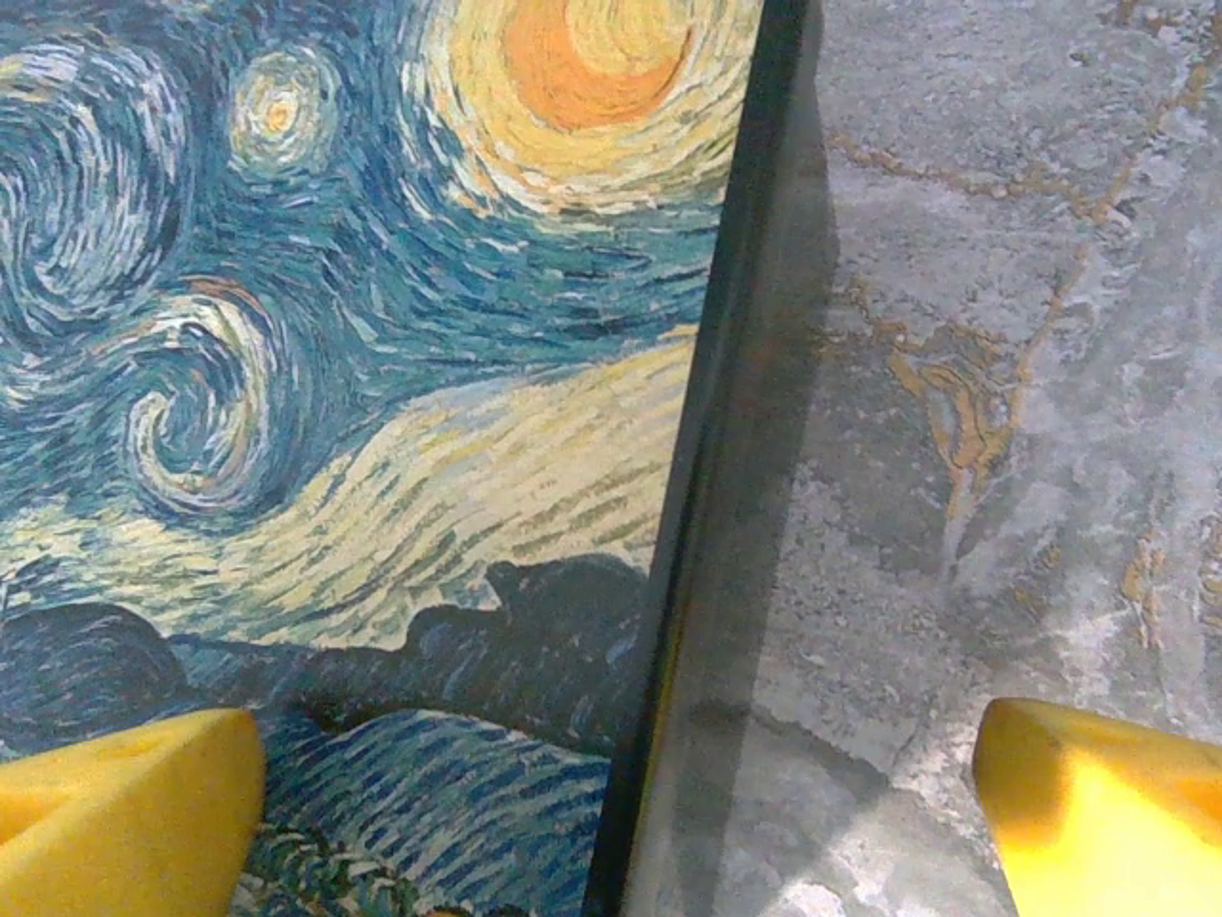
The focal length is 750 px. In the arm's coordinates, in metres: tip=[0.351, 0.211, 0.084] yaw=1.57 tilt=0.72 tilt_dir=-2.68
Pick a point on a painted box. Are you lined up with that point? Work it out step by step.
Painted box: at (344, 383)
Spot straight below the gripper: (622, 741)
Error right in the picture ≈ -0.033 m
Error up in the picture ≈ 0.046 m
Picture right, in the arm's axes = (cos(yaw), sin(yaw)) = (cos(1.57), sin(1.57)) = (0.001, 1.000)
Picture up, in the arm's axes = (-sin(yaw), cos(yaw)) = (-1.000, 0.001)
Move = error right × picture right + error up × picture up = -0.033 × (0.001, 1.000) + 0.046 × (-1.000, 0.001) = (-0.046, -0.033) m
Target = tip + move = (0.351, 0.211) + (-0.046, -0.033) = (0.305, 0.178) m
Distance to move = √((-0.046)² + (-0.033)²) = 0.057 m
Lined up (within 0.02 m)? 0.057 ≥ 0.02, so no
